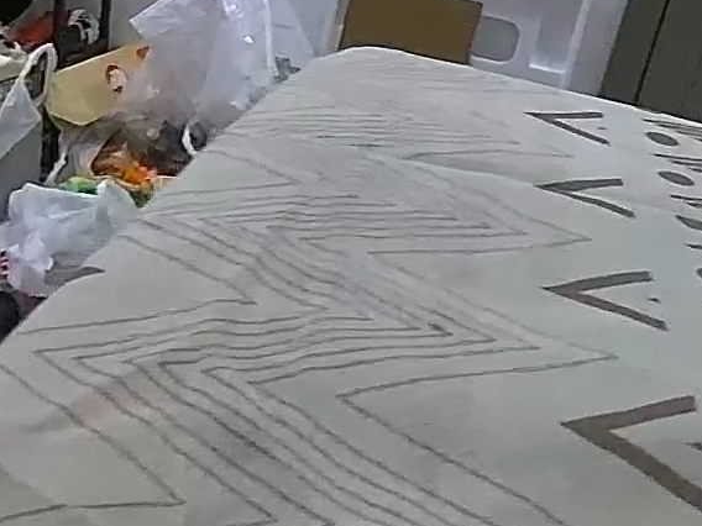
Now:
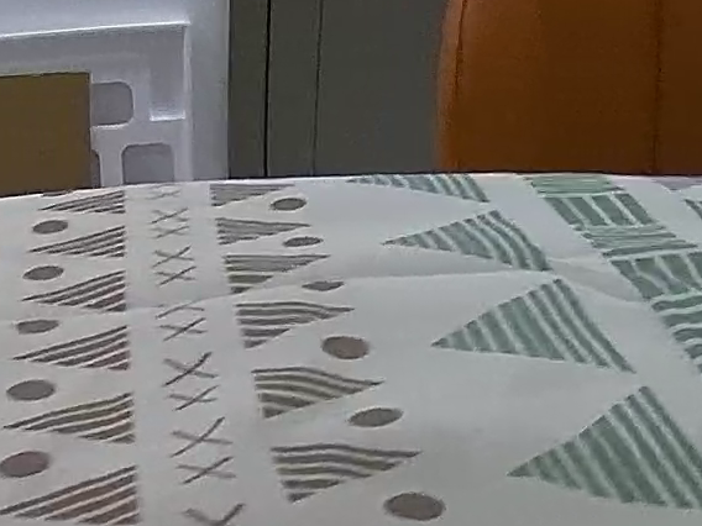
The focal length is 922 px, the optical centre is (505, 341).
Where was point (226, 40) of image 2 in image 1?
[621, 13]
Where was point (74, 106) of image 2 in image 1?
[461, 31]
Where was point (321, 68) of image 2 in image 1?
[701, 67]
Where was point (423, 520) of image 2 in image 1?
out of view
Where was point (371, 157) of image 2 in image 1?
out of view
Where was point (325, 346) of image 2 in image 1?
out of view
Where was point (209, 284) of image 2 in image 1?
out of view
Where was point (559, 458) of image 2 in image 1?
out of view
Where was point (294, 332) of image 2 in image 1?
out of view
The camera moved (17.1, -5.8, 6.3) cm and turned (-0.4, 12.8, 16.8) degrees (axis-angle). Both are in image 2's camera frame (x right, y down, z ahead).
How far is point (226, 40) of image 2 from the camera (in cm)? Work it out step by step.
Match in image 1: (621, 13)
Lens distortion: too large to triangulate
Depth by eye ≈ 154.5 cm
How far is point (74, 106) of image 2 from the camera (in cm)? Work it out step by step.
Match in image 1: (461, 31)
Lens distortion: too large to triangulate
Depth by eye ≈ 146.9 cm
